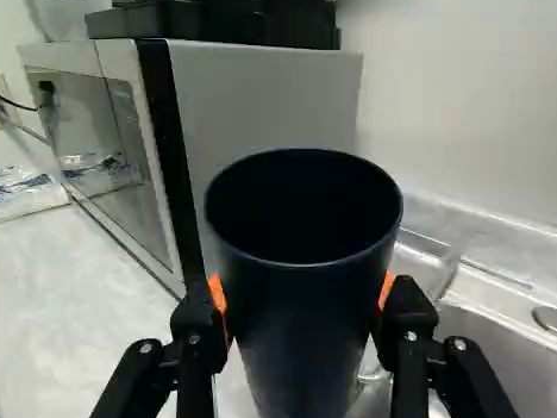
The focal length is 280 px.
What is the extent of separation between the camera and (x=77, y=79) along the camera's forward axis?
0.365m

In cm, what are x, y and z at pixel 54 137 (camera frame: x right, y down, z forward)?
(-43.0, -13.6, 58.2)

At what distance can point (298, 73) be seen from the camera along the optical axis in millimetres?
374

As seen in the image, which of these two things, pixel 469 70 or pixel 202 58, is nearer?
pixel 202 58

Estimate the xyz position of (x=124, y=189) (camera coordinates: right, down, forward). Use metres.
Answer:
(-0.197, -0.023, 0.383)

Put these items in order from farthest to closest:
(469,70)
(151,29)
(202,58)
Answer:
1. (469,70)
2. (151,29)
3. (202,58)

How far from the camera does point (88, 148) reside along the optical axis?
0.438 metres

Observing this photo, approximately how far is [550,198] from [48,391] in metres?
0.703

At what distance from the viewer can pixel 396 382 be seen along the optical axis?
100 millimetres

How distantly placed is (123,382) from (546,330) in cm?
49.3

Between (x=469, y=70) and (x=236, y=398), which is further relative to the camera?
(x=469, y=70)

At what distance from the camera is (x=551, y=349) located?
1.077 ft

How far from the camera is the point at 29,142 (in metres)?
0.728

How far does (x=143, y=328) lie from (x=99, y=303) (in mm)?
94

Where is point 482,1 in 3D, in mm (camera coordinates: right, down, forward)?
(295, -300, 390)

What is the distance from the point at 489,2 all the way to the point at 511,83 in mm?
119

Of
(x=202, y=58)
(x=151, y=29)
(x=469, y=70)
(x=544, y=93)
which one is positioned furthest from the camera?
(x=469, y=70)

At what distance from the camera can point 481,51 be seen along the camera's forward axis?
409 mm

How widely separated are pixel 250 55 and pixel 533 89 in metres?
0.401

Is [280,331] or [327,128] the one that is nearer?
[280,331]

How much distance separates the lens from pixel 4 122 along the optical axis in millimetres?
680

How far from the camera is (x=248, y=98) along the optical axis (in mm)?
330

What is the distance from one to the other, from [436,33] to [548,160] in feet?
0.857
